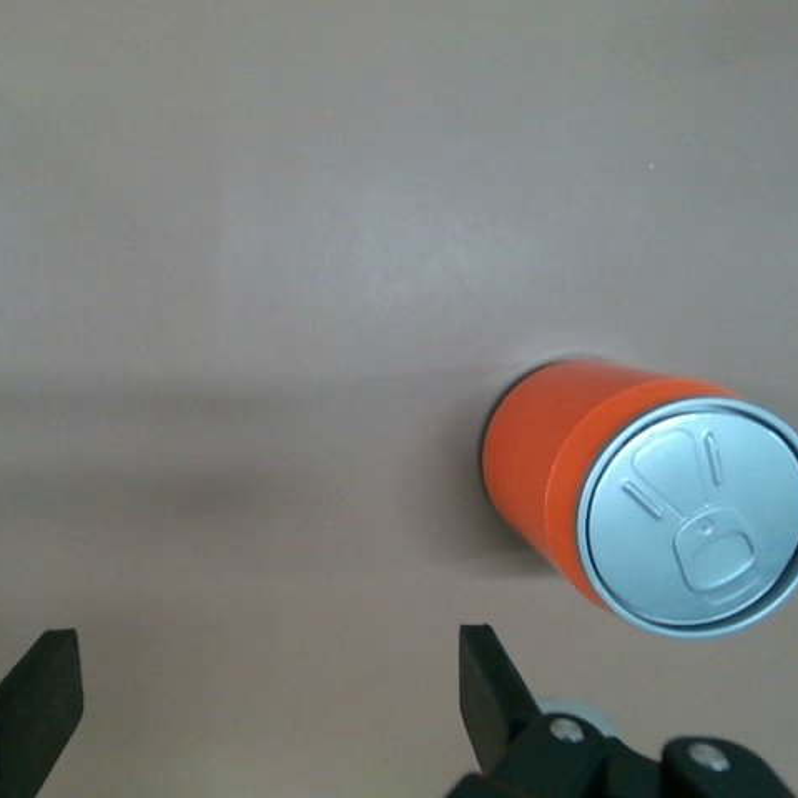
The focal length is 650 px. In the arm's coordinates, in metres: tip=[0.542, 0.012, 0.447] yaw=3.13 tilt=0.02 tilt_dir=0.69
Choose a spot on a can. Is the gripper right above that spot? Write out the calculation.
Can: at (669, 494)
Going straight down, the gripper lands at: (304, 402)
Gap right in the image: about 0.243 m
Gap up in the image: about -0.036 m
Image right, in the arm's axes = (cos(yaw), sin(yaw)) = (cos(3.13), sin(3.13)) = (-1.000, 0.012)
Image up, in the arm's axes = (-sin(yaw), cos(yaw)) = (-0.012, -1.000)
Move = gap right * image right + gap up * image up = 0.243 * (-1.000, 0.012) + (-0.036) * (-0.012, -1.000) = (-0.243, 0.039) m
Goal = tip + move = (0.542, 0.012) + (-0.243, 0.039) = (0.299, 0.051) m
Distance to move = sqrt((-0.243)^2 + 0.039^2) = 0.246 m
Lined up (within 0.02 m)? 0.246 >= 0.02, so no
